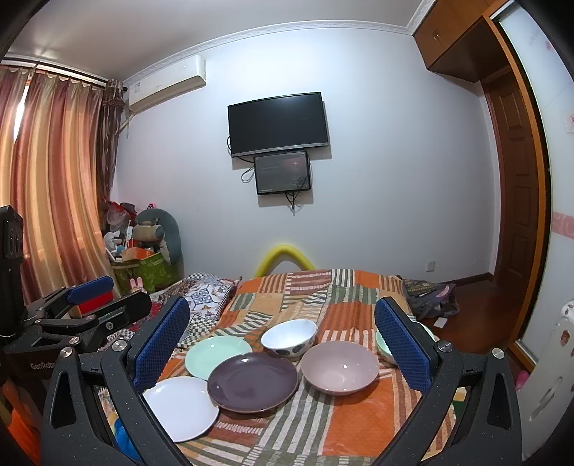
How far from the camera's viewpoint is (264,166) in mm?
1536

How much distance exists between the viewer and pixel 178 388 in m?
0.38

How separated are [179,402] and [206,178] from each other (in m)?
1.63

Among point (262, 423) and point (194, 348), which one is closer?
point (262, 423)

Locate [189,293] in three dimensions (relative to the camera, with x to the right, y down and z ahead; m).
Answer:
(-0.415, 0.252, 0.937)

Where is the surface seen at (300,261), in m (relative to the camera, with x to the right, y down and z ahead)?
(0.156, 0.178, 1.707)

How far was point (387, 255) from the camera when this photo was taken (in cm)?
164.1

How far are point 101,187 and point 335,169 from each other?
210.3 cm

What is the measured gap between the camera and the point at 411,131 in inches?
55.14

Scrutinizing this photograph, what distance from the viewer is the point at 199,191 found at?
5.629 ft

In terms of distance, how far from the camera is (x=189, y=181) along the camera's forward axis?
171.0cm

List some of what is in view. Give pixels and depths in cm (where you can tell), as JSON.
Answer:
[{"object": "pink bowl", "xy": [340, 371], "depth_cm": 40.6}, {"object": "mint bowl", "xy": [383, 350]}]

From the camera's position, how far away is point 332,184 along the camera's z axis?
1.58m

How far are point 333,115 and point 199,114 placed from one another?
43.15 inches

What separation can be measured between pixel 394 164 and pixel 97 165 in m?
2.60

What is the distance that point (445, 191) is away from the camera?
57.52 inches

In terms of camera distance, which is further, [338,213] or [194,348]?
[338,213]
